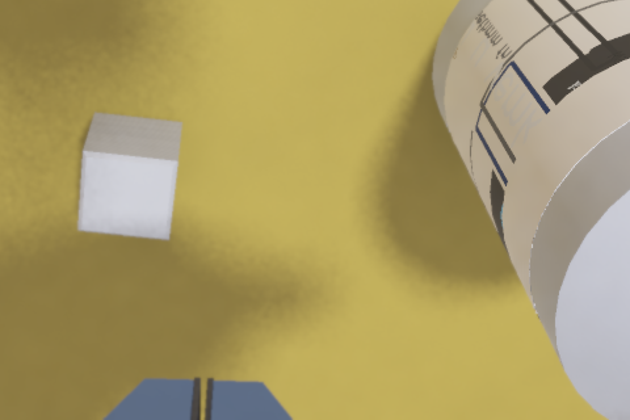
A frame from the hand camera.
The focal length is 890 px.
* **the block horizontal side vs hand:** Left
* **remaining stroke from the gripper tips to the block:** 3.8 inches
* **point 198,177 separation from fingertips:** 4.9 inches
